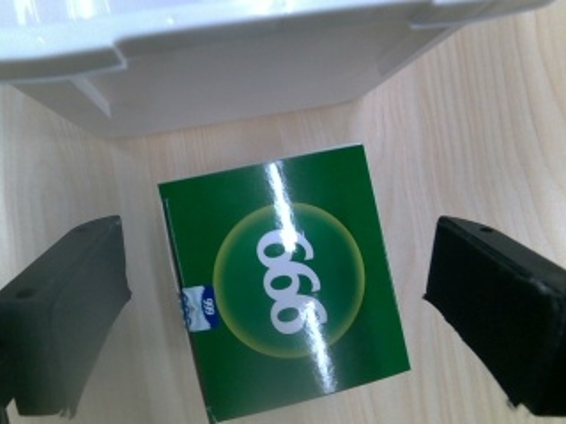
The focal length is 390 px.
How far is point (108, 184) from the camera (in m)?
0.204
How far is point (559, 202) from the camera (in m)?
0.224
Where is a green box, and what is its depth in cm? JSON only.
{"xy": [292, 315], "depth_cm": 13.4}
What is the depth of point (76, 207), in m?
0.202
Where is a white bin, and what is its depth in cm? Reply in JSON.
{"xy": [315, 64], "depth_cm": 13.3}
